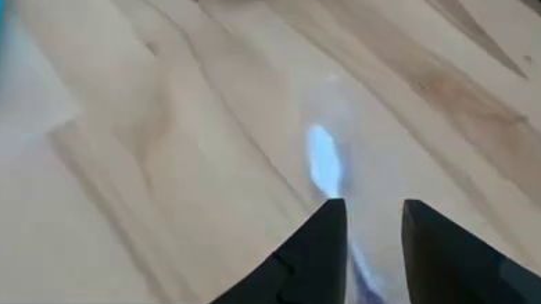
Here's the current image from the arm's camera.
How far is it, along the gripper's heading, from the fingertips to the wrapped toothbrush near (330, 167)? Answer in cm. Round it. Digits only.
9
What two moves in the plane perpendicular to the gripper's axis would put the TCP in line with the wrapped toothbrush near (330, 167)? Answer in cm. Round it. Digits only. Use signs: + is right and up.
[-1, -3]
